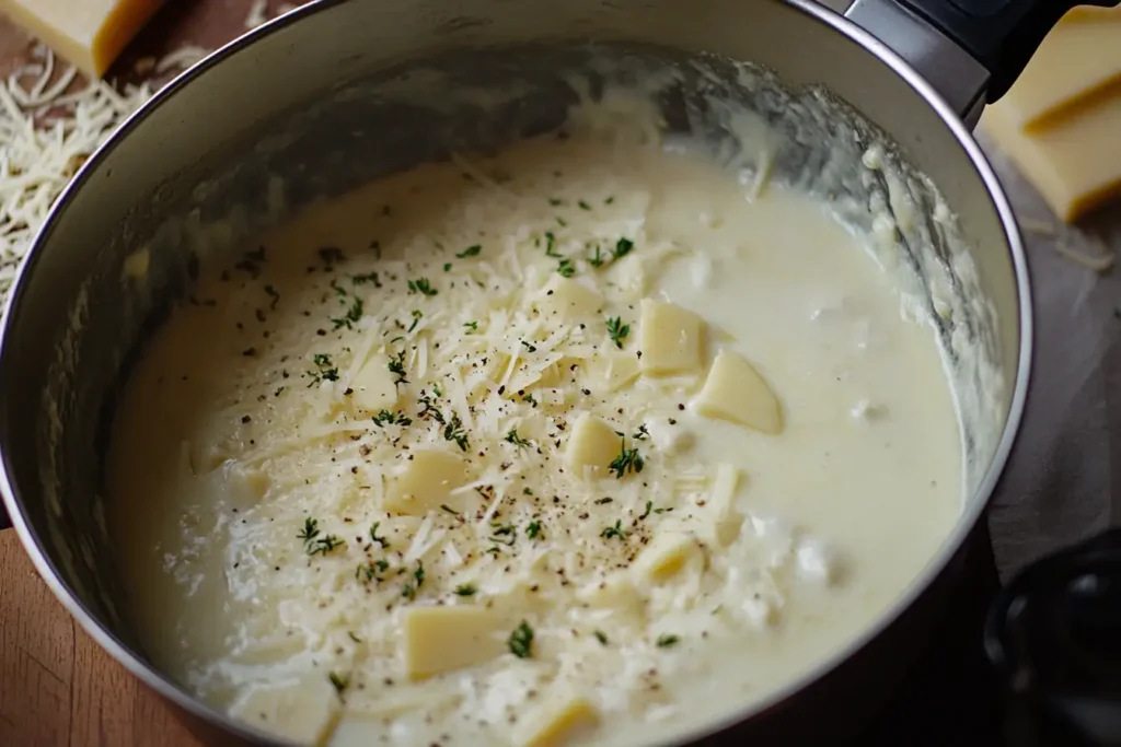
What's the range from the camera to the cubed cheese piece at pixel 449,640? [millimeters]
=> 404 mm.
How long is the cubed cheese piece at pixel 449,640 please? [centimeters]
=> 2.1 cm.
